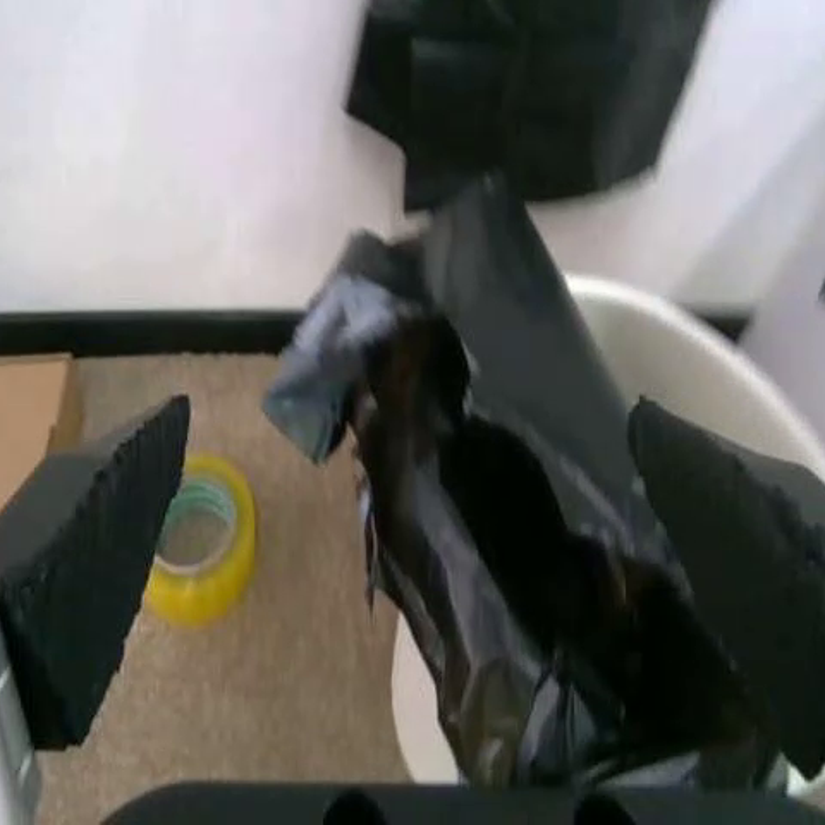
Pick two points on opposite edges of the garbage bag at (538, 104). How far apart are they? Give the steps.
True span: about 32.6 cm
Edge pixels: (348, 104), (676, 104)
Apparent span = 676 - 348 = 328 px
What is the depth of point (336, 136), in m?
0.546
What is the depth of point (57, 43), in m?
0.467
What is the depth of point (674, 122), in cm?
57.7
